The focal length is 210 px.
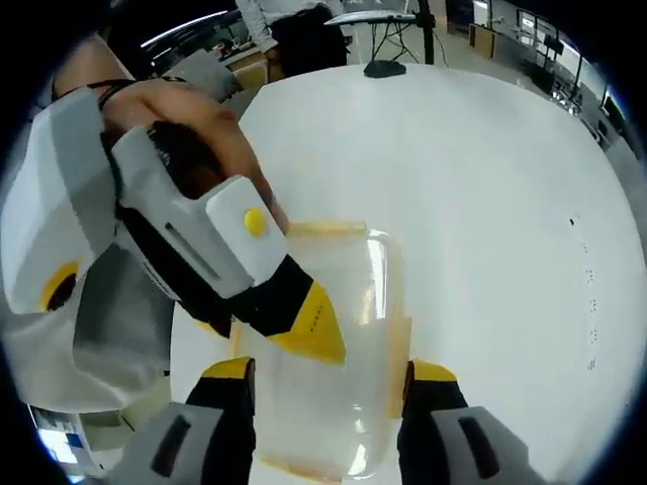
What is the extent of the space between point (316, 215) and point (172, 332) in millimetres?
268

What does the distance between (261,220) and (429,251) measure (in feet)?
0.62

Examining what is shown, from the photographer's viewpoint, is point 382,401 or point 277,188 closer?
point 382,401

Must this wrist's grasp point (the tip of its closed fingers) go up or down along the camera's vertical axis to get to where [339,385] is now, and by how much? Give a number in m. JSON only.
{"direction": "down", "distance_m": 0.066}

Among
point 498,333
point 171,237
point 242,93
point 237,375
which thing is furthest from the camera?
point 242,93

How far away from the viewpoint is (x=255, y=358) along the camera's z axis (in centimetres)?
20.4

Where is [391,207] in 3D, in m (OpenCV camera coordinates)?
(0.075, -0.057, 0.228)

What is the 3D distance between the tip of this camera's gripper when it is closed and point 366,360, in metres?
0.07

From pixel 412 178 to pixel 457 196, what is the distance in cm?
6.0

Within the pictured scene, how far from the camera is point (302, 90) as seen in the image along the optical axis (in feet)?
1.25

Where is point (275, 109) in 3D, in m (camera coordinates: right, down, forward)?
(-0.107, -0.322, 0.370)

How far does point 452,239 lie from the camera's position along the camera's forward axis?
0.20 metres

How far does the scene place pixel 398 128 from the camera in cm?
27.1

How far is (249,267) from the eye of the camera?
0.06 metres

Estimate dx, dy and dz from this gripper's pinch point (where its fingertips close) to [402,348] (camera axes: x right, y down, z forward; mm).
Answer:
(61, 28, 48)

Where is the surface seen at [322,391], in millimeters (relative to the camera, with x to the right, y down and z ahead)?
(-2, 130, 178)

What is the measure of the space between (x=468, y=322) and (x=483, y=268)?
61 millimetres

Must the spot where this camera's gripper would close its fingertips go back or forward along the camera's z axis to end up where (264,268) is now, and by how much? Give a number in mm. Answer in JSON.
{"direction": "back", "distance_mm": 66}

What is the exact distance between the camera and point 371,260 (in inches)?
8.36

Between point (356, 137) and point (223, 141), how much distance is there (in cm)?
27.1

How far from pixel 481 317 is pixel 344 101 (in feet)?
1.35

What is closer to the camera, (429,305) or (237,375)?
(237,375)

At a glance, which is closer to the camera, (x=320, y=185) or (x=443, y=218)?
(x=443, y=218)

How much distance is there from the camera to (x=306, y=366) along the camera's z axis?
0.19 metres

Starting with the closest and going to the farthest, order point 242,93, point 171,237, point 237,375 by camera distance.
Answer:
point 171,237, point 237,375, point 242,93

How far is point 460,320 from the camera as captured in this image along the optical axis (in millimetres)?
170

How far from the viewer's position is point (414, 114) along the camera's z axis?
278 mm
